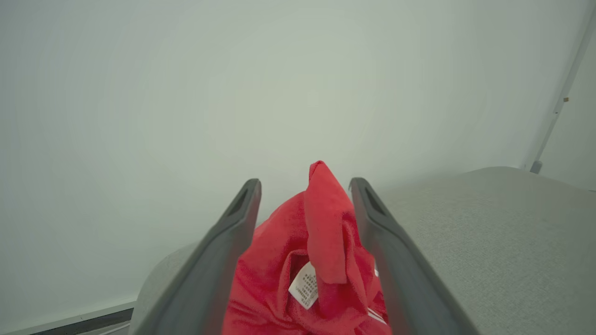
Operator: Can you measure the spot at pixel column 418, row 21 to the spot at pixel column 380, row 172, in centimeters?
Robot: They're about 33.2 cm apart.
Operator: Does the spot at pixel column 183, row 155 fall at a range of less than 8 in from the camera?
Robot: No
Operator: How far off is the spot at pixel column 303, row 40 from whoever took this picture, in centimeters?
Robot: The depth is 37.9 cm.
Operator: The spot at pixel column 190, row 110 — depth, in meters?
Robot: It's 0.373 m away.
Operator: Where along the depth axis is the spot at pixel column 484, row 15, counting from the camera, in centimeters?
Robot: That's 47.6 cm.
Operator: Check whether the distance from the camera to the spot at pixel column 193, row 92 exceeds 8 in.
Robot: Yes
